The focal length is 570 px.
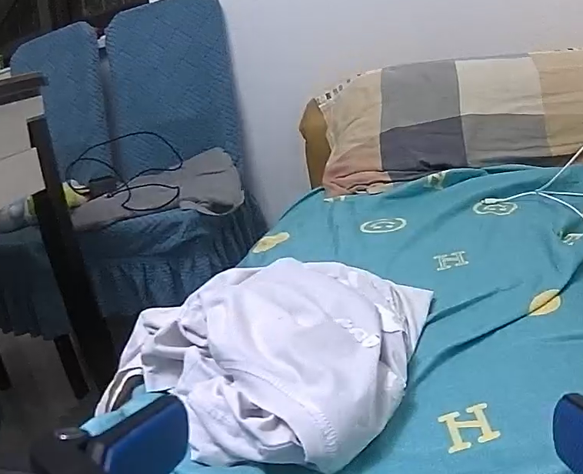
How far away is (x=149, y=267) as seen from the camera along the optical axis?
1.259m

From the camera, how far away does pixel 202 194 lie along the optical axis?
4.201ft

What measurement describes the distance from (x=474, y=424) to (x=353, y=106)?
37.47 inches

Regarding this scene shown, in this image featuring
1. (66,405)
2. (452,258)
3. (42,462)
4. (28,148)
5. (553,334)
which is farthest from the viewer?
(66,405)

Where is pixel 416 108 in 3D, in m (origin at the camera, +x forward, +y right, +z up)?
(1.157, 0.256, 0.272)

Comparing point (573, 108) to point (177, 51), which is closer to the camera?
point (573, 108)

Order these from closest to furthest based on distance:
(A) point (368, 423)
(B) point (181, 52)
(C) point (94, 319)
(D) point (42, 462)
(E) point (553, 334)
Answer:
1. (D) point (42, 462)
2. (A) point (368, 423)
3. (E) point (553, 334)
4. (C) point (94, 319)
5. (B) point (181, 52)

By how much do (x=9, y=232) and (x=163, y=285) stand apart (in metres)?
0.517

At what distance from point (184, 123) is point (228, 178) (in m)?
0.257

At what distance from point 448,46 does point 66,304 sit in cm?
104.0

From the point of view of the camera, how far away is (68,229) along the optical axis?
3.252 feet

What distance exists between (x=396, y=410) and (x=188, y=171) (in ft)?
3.607

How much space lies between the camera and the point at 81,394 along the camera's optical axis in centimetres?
136.8

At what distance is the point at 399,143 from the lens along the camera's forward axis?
1.129m

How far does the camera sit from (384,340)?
0.467 metres

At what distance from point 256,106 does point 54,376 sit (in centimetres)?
93.6

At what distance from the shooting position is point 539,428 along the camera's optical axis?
387mm

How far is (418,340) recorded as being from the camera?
54.1 centimetres

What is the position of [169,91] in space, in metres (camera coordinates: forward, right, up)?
(1.524, -0.342, 0.400)

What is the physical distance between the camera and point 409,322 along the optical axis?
565mm

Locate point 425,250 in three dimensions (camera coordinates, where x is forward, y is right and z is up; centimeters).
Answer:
(78.1, 18.6, -1.8)

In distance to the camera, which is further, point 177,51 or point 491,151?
point 177,51

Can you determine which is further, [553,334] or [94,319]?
[94,319]
